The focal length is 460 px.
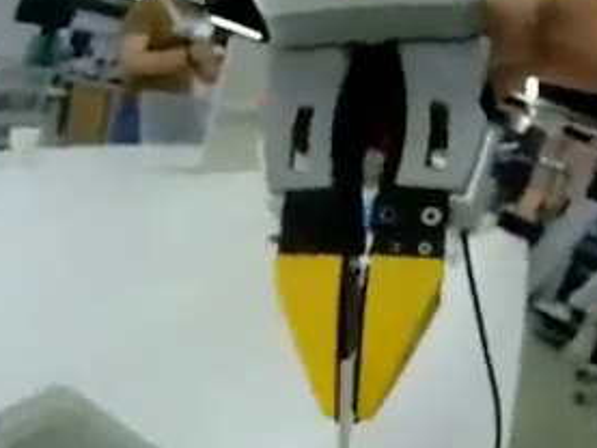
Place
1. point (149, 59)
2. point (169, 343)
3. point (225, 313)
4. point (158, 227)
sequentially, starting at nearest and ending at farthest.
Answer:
point (169, 343) → point (225, 313) → point (158, 227) → point (149, 59)

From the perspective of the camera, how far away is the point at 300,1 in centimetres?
13.8

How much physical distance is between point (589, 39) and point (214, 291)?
0.48m

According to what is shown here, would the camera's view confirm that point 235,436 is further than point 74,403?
Yes

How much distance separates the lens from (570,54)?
202 millimetres

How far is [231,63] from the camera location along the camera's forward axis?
1118 millimetres

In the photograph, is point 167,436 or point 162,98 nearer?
point 167,436

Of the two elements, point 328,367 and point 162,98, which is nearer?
point 328,367

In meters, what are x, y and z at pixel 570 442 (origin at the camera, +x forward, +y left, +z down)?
(1.589, -1.196, 0.940)

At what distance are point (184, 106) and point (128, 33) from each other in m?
0.35

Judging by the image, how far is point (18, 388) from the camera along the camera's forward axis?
0.973 ft

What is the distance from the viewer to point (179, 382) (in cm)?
36.9

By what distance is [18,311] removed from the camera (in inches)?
15.49

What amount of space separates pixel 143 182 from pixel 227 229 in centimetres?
30.0

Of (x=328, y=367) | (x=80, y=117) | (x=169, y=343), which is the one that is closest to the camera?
(x=328, y=367)

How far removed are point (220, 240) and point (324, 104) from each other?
23.61 inches

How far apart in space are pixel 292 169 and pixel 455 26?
74mm

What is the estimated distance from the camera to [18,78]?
7.874 feet

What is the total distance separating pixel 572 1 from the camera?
19.0cm

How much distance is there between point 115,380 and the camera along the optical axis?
346 millimetres

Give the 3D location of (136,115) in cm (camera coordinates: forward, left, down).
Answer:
(145.9, 54.7, -37.7)

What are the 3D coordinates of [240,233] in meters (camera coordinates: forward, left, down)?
(0.796, 0.101, 0.016)
